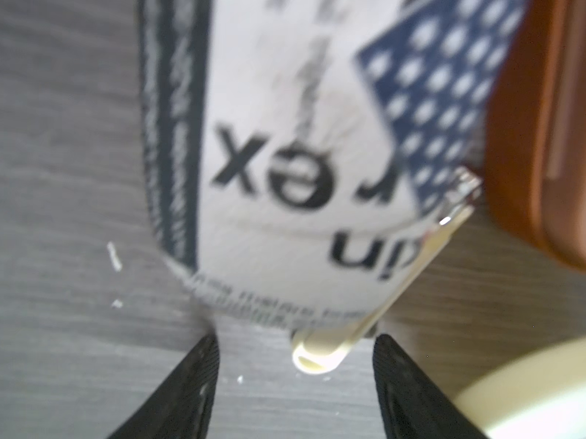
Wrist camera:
the brown case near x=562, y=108 side-to-side offset relative to the gripper	right 6.3cm
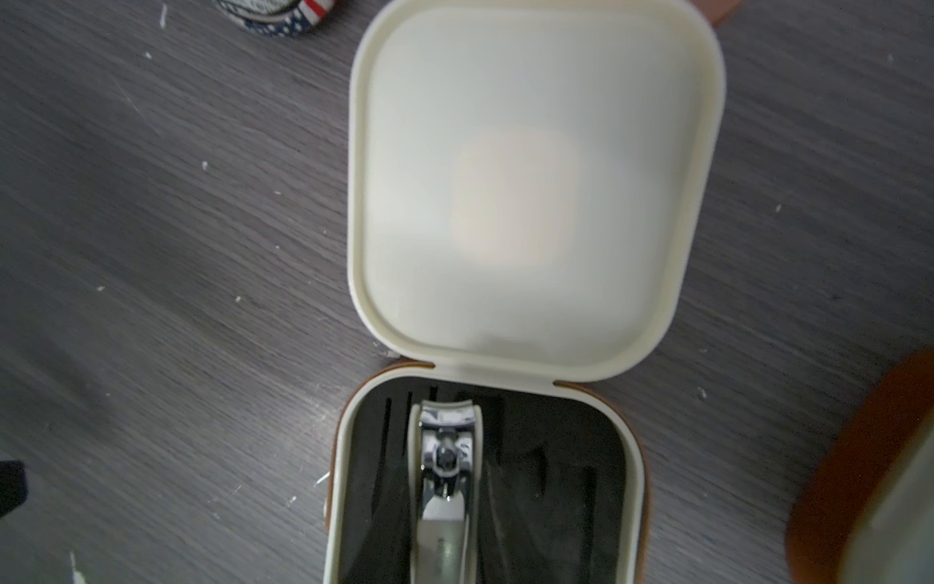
the silver nail clipper side-to-side offset relative to the gripper	left 0.3cm
